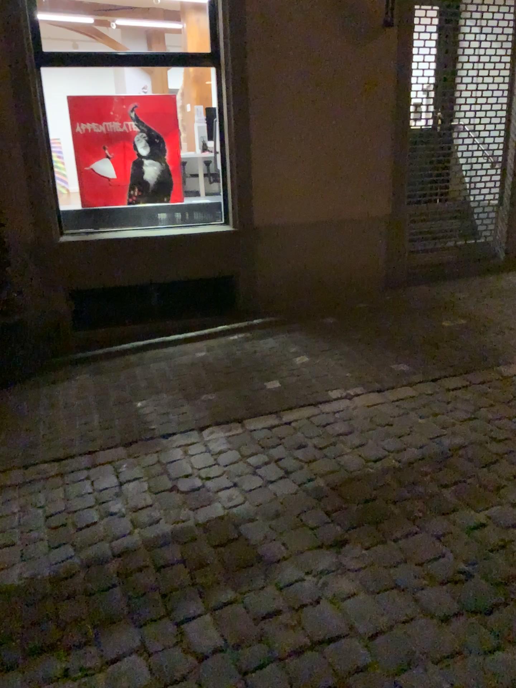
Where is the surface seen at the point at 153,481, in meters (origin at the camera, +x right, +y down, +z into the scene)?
(-0.51, 0.72, 2.84)

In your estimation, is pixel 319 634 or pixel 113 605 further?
pixel 113 605

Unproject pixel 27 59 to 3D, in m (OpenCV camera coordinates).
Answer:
(-1.72, -2.07, 4.28)

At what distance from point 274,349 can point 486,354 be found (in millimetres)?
1532

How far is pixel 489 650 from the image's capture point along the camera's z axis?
169 centimetres

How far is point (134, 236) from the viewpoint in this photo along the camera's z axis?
15.8 feet

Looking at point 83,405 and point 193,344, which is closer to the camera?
point 83,405

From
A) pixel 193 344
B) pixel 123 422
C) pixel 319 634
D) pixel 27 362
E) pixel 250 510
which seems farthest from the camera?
pixel 193 344

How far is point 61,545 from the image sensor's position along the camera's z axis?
2412 mm

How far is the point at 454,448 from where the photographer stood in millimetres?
2850

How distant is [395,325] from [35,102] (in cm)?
328

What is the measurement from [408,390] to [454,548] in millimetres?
1580

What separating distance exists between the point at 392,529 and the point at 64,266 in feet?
11.4

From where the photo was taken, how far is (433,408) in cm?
334

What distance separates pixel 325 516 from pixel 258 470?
20.8 inches

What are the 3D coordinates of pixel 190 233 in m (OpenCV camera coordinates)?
(-0.58, -0.89, 4.99)

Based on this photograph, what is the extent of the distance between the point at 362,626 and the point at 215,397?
2078mm

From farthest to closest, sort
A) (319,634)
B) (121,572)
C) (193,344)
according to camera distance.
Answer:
1. (193,344)
2. (121,572)
3. (319,634)

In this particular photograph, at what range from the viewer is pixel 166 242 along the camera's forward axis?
494cm

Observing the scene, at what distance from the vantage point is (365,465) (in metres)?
2.79

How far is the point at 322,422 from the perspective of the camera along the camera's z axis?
3303mm

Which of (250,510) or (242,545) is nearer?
(242,545)

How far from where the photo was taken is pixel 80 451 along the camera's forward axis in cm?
323
